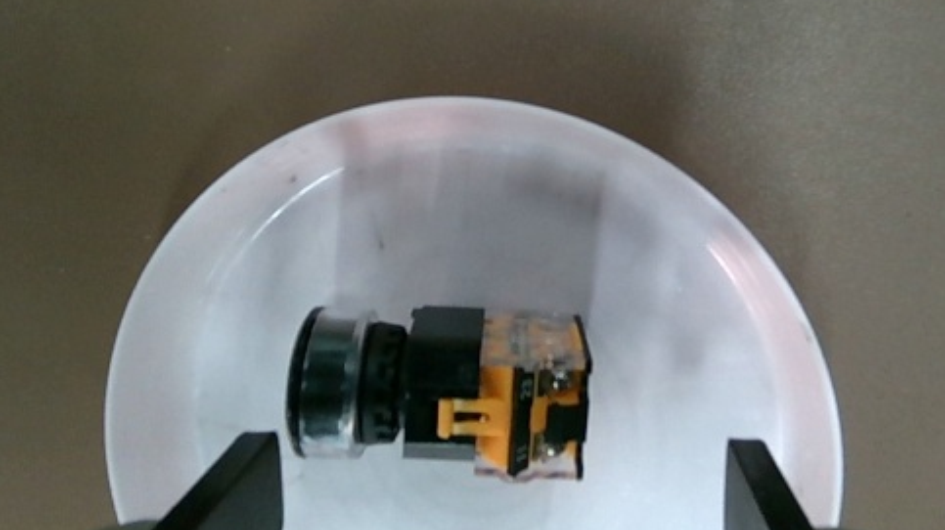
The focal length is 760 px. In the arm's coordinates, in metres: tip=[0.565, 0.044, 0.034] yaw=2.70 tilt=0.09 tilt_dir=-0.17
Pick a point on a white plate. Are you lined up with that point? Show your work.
White plate: pixel (388, 208)
Where the gripper would land: (511, 452)
Gap right in the image ≈ -0.036 m
Gap up in the image ≈ 0.048 m
Image right, in the arm's axes = (cos(yaw), sin(yaw)) = (cos(2.70), sin(2.70)) = (-0.904, 0.427)
Image up, in the arm's axes = (-sin(yaw), cos(yaw)) = (-0.427, -0.904)
Move = gap right · image right + gap up · image up = -0.036 · (-0.904, 0.427) + 0.048 · (-0.427, -0.904) = (0.012, -0.059) m
Target = tip + move = (0.565, 0.044) + (0.012, -0.059) = (0.577, -0.015) m
Length of the move = √(0.012² + (-0.059)²) = 0.060 m
Lined up (within 0.02 m)? 0.060 ≥ 0.02, so no
